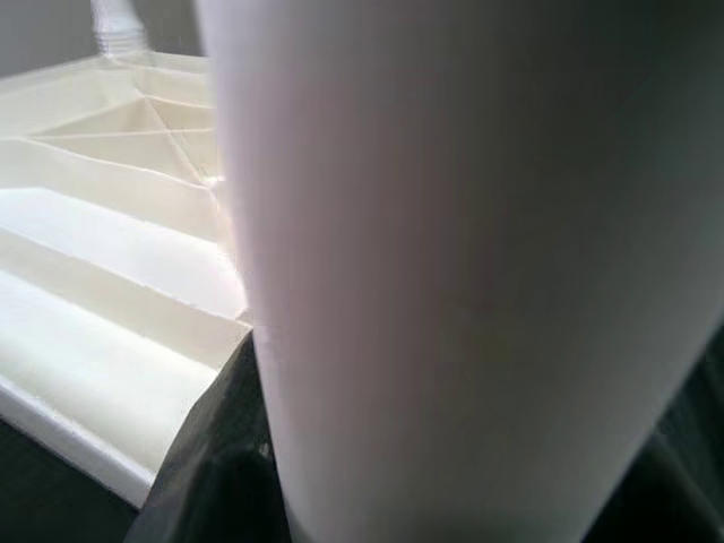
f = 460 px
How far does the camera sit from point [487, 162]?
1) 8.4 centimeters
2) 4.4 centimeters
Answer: 2)
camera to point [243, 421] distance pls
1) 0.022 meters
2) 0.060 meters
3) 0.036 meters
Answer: 2)
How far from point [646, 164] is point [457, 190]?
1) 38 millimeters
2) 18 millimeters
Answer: 2)
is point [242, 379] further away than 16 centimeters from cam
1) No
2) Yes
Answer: 1)
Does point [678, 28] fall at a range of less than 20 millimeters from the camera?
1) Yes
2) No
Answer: 2)
